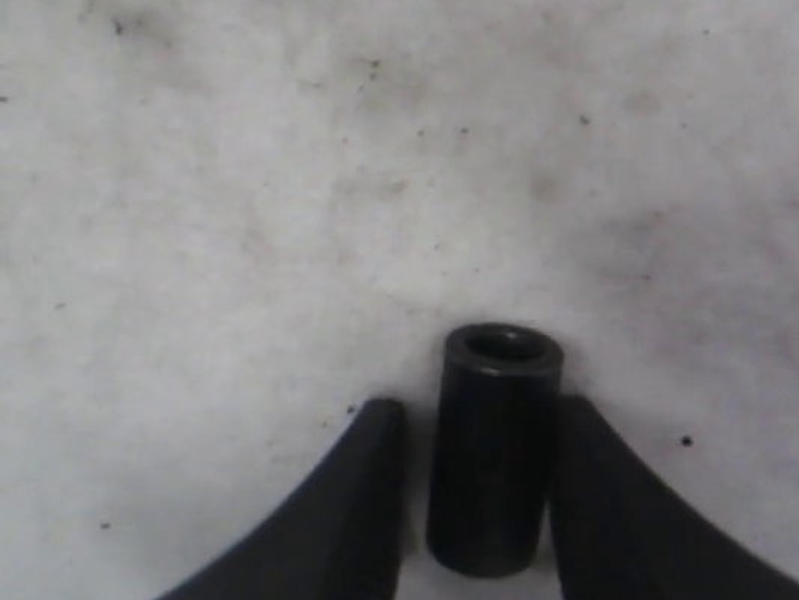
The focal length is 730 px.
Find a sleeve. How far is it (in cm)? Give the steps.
Location: (494, 461)
Edge pixels: (480, 578), (509, 325)
Apparent size = √((509 − 480)² + (578 − 325)²) = 255 px
Physical size ≈ 3.8 cm
Depth = focal length × physical size ÷ apparent size = 730 × 3.8 ÷ 255 = 10.9 cm
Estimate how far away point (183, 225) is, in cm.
11.2
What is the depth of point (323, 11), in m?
0.104
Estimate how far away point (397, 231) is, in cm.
11.3
